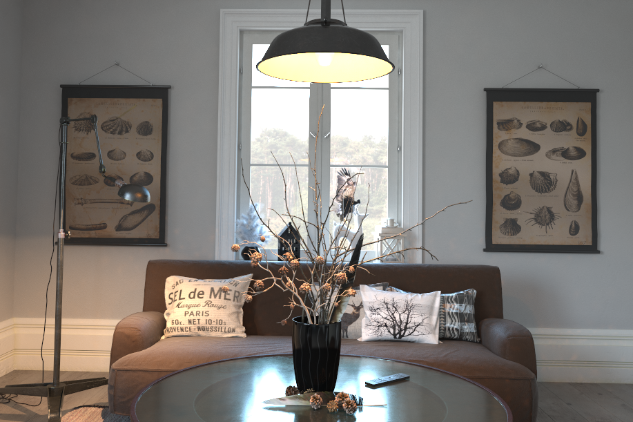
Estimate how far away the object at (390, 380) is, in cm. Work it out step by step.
Opposite edges: (365, 386), (408, 374)
Physical size ≈ 17.4 cm
Size in the image = sqrt((408 - 365)^2 + (386 - 374)^2) = 45 px
Focal length ≈ 610 px
Depth = focal length * physical size / size in the image = 610 * 17.4 / 45 = 235.9 cm
